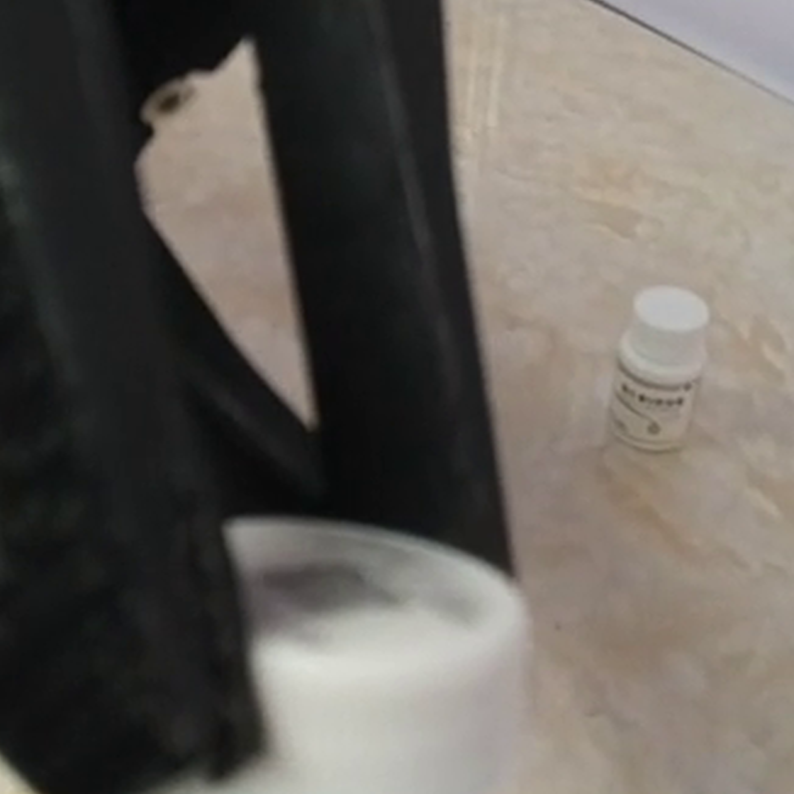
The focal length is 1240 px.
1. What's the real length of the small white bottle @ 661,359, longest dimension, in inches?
2.5in
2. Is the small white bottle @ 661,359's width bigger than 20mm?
yes
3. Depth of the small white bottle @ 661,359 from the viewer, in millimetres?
455mm
